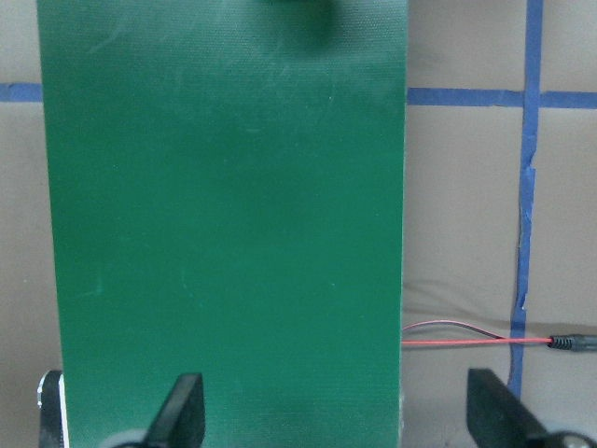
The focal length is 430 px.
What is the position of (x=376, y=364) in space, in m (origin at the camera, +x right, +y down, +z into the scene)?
(0.034, 0.063, 0.196)

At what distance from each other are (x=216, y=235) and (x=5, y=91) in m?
0.16

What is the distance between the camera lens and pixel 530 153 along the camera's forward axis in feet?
0.87

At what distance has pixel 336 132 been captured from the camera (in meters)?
0.18

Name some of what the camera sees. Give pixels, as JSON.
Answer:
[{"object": "red wire", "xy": [467, 342]}]

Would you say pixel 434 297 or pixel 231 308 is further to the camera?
pixel 434 297

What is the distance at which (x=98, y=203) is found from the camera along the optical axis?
0.18 meters

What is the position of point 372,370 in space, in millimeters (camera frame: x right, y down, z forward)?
(33, 66, 196)

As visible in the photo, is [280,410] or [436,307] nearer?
[280,410]

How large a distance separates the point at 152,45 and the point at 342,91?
7.9 cm

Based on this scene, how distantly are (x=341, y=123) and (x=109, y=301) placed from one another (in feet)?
0.41

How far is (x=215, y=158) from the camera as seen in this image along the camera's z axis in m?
0.18

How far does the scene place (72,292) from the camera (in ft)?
0.60

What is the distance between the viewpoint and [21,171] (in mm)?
247

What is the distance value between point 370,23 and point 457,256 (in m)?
0.15

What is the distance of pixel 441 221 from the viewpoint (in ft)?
0.87

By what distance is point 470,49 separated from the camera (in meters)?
0.26
